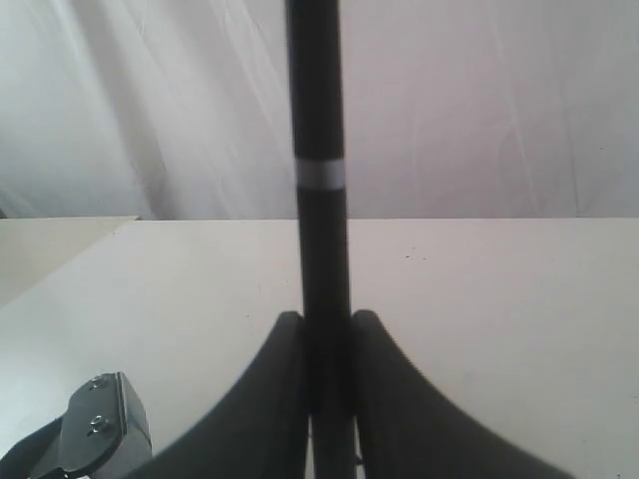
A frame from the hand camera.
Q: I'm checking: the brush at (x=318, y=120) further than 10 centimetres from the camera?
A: no
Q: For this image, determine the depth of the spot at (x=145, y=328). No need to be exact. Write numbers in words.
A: sixty-one centimetres
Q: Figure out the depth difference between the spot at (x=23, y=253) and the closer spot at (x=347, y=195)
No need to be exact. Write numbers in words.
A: thirty centimetres
